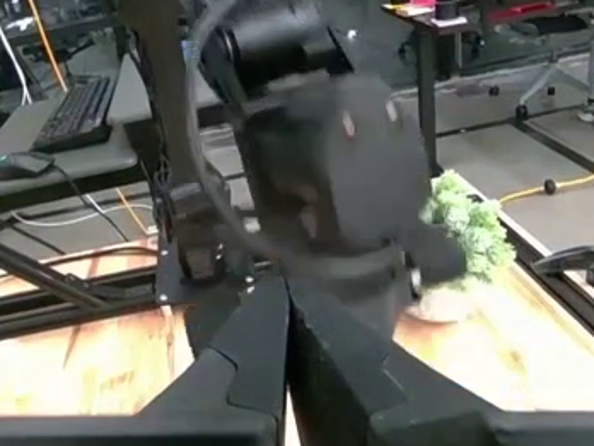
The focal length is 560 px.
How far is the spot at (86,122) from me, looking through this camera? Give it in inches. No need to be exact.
about 43 inches
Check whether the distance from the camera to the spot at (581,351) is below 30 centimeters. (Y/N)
N
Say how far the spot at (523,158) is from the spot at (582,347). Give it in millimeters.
about 2500 millimeters
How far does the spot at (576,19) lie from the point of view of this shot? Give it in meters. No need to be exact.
about 3.09 meters
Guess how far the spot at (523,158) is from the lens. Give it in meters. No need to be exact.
about 2.86 meters
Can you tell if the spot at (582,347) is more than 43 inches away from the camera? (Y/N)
N
